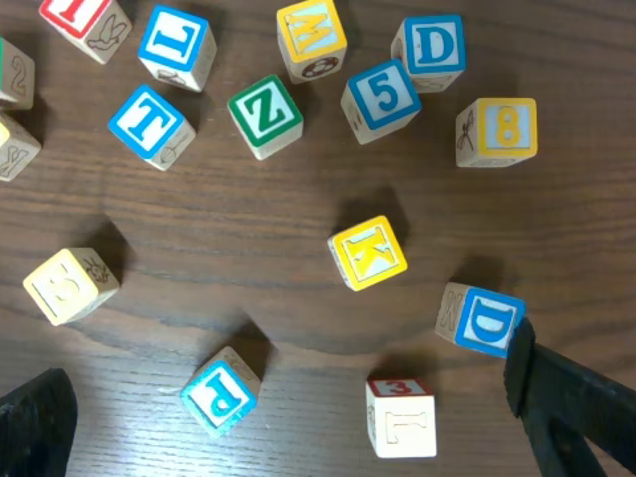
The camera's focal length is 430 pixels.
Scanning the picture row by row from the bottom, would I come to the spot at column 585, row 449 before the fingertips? Yes.
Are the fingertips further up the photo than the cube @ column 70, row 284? No.
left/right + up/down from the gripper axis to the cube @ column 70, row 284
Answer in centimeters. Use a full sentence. Move the gripper 10.8 cm to the left and 4.2 cm down.
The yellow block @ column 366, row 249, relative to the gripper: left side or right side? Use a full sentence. To reach the yellow block @ column 366, row 249, the hand has to go right.
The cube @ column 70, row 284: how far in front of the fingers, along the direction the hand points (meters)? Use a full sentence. The forward offset of the cube @ column 70, row 284 from the gripper's fingertips along the approach axis is 0.117 m.
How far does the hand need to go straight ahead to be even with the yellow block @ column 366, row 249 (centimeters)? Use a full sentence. The along-axis distance from the fingertips to the yellow block @ column 366, row 249 works out to 12.3 cm.
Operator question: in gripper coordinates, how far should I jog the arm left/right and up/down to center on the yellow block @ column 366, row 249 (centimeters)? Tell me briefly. Go 4.2 cm to the right and 2.5 cm down.
